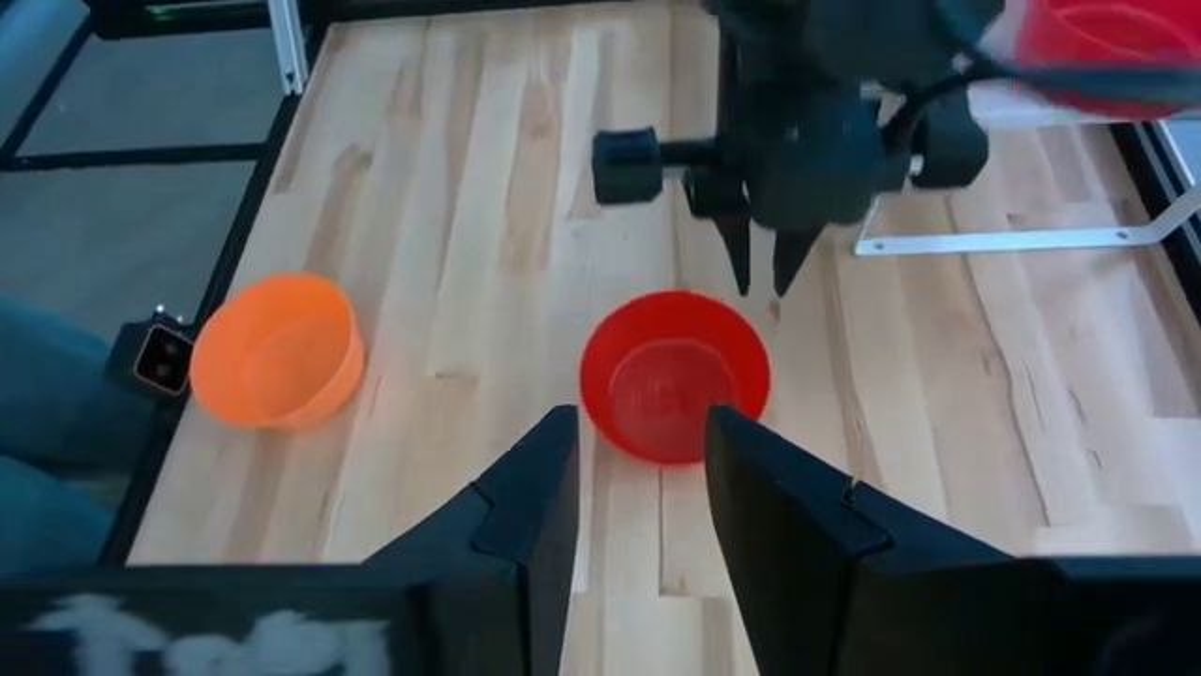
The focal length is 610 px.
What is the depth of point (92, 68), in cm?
207.9
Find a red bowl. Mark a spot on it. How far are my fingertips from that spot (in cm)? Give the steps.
Where the fingertips would meet: at (656, 438), depth ≈ 10.9 cm
Red bowl: at (672, 359), depth ≈ 43.5 cm
Forward = object depth − fingertip depth = 43.5 − 10.9 = 32.6 cm
Right of the fingertips ≈ 4.3 cm
Down from the fingertips ≈ -0.1 cm
Total distance = √(forward² + right² + down²) = √(32.6² + 4.3² + (-0.1)²) = 32.9 cm
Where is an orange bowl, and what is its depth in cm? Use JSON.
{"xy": [276, 355], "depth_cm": 47.1}
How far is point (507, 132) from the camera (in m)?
0.56
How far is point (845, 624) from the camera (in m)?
0.06
